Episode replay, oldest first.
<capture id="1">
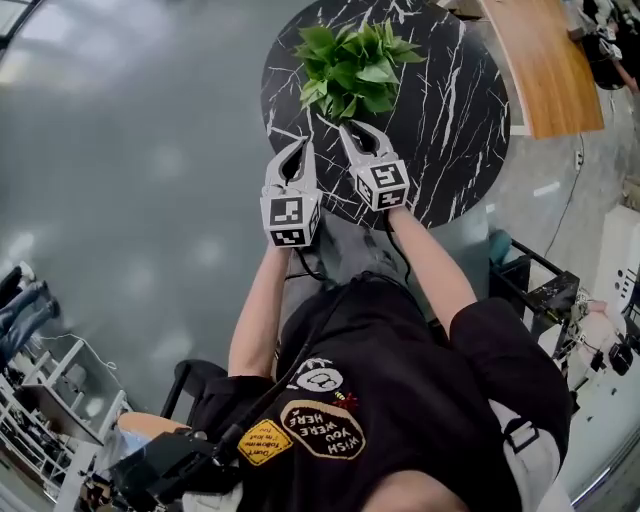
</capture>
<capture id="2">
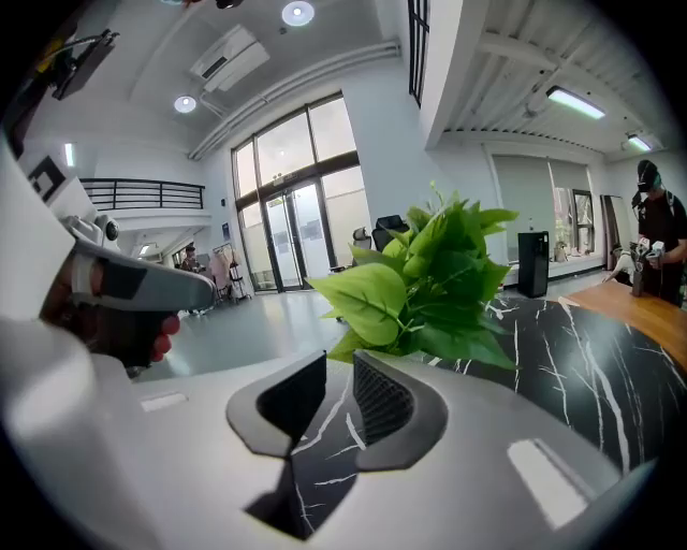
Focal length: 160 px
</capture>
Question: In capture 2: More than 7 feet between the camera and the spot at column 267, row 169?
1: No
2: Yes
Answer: 2

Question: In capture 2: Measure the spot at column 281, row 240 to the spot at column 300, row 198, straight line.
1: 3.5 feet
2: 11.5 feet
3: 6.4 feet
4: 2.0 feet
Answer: 1

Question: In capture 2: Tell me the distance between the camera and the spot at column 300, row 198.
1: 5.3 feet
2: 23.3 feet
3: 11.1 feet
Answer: 3

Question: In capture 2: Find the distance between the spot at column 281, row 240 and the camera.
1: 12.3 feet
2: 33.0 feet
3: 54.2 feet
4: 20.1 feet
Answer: 1

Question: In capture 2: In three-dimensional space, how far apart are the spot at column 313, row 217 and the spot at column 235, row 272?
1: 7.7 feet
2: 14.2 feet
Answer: 1

